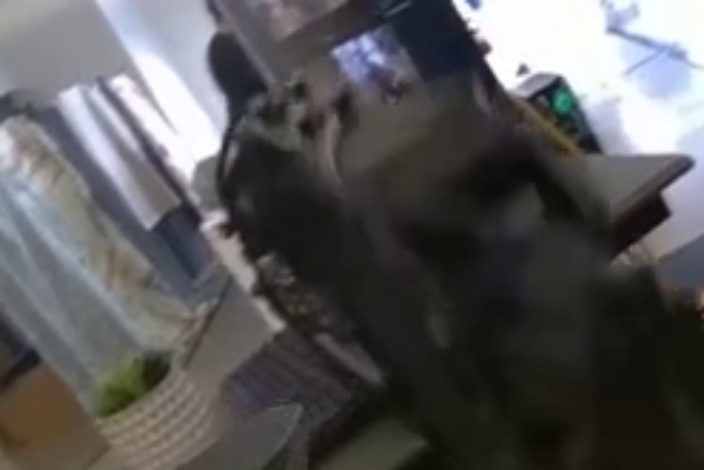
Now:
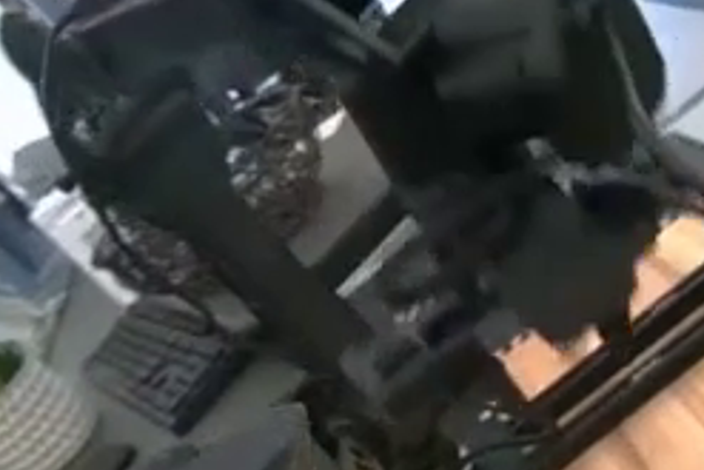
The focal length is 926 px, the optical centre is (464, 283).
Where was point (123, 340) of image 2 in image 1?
[265, 366]
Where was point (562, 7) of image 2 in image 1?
moved
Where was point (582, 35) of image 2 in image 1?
moved
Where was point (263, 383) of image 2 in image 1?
[387, 440]
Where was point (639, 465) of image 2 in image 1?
out of view
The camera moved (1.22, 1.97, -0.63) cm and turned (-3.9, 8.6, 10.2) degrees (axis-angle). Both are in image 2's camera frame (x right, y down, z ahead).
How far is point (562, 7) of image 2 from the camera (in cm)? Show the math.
Match in image 1: it moved, so can't triangulate
Depth ≈ 32.3 cm
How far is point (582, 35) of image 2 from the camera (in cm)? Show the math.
Match in image 1: it moved, so can't triangulate
Depth ≈ 32.6 cm
